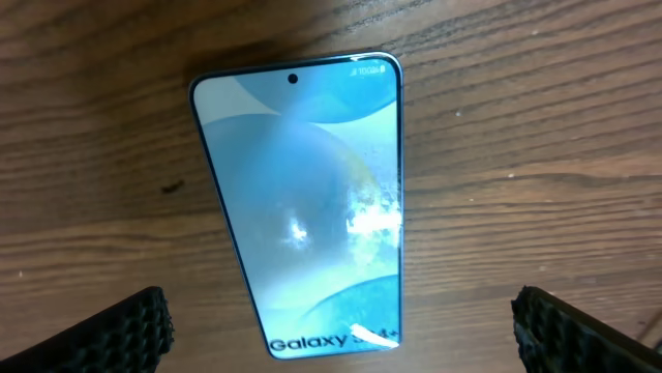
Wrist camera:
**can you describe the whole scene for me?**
a phone with a pale blue screen lies on a brown wooden surface with visible grain, and bright reflections show on its screen. the text near its bottom starts with "galaxy" and is partly hidden by glare. two black, ridged gripper fingers poke in from the lower left and lower right.

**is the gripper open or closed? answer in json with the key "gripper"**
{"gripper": "open"}

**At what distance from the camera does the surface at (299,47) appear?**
11.7cm

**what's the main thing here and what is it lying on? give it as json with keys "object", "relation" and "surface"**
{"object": "phone", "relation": "on", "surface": "wooden surface"}

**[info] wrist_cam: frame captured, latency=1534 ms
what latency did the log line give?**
the logged latency was 1534 ms.

